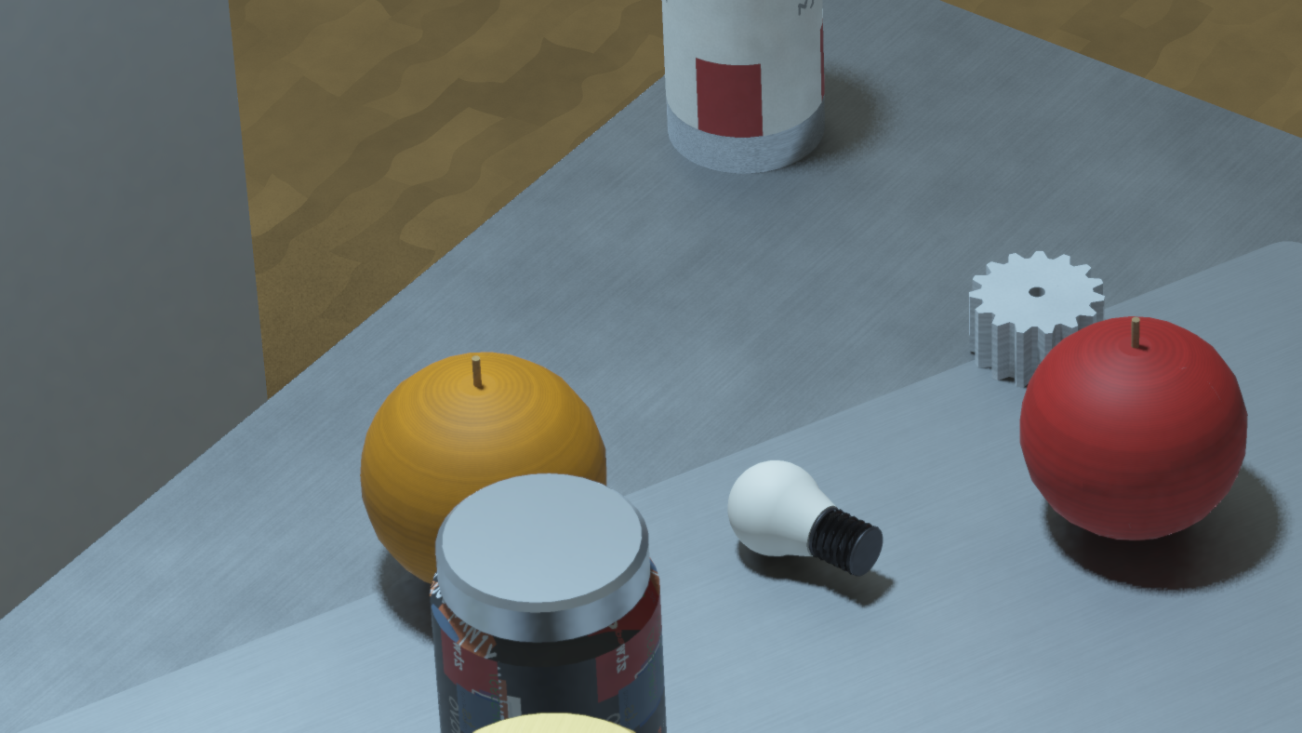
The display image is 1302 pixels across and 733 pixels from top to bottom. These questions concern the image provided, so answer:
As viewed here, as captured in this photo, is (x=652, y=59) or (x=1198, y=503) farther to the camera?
(x=652, y=59)

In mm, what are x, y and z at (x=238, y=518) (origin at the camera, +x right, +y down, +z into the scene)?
(-129, 48, 1817)

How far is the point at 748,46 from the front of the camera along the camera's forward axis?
1918 millimetres

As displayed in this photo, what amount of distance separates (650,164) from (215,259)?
42.9cm

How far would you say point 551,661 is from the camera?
162.3 centimetres

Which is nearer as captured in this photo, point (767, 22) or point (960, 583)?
point (960, 583)

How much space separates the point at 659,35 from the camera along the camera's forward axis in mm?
3299

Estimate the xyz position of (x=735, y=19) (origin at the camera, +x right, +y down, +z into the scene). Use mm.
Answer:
(28, -114, 1911)

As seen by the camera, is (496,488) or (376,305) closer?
(496,488)

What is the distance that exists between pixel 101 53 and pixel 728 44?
394 mm

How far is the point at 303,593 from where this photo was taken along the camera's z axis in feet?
5.866

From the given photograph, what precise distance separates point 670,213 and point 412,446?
0.219m

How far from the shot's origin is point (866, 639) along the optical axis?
1760mm

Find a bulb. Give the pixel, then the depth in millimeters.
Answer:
[799,519], 1771 millimeters

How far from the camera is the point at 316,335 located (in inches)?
121.75

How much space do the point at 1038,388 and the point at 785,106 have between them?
20.5cm

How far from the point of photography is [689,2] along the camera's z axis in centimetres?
191.4

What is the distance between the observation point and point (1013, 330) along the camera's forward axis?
6.053ft
